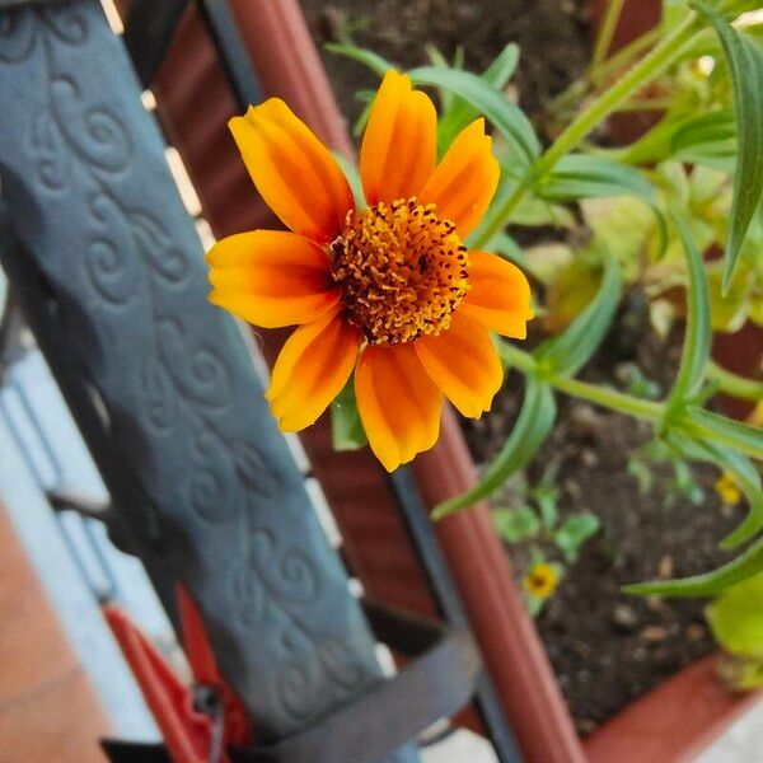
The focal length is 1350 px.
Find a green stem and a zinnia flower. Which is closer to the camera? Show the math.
Green stem: at (593, 120), depth ≈ 20.6 cm
Zinnia flower: at (375, 270), depth ≈ 16.0 cm
Depths: 16.0 < 20.6
Closer to the camera: zinnia flower
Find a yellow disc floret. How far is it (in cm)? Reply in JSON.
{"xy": [399, 271], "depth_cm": 16.1}
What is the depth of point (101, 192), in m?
0.198
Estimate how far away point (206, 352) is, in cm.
20.8
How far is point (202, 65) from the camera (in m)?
0.245
